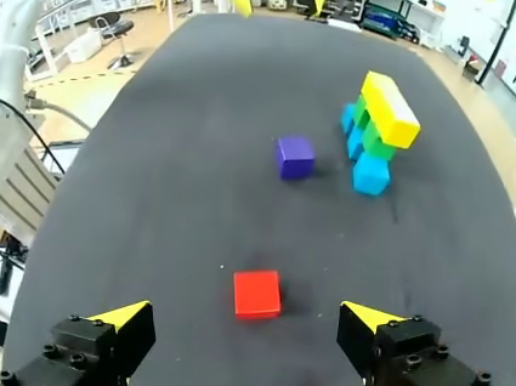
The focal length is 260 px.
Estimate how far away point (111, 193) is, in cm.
24.0
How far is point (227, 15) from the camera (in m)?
0.543
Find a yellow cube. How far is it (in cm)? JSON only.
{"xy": [397, 124], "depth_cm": 19.2}
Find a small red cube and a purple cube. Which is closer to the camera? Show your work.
Small red cube: at (256, 288), depth ≈ 17.1 cm
Purple cube: at (294, 148), depth ≈ 24.0 cm
Compare the depths: 17.1 < 24.0
Closer: small red cube
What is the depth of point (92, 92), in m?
1.596
